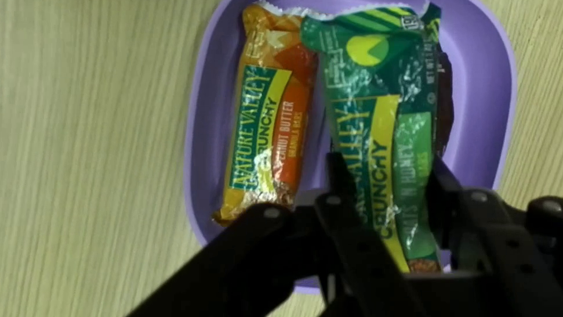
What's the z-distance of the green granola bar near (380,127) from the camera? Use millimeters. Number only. 144
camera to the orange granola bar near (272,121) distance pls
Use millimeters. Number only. 223
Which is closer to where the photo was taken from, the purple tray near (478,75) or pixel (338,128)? pixel (338,128)
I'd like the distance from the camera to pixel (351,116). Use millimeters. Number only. 144
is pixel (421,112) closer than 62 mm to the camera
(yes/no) No
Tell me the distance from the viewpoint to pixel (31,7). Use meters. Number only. 0.221
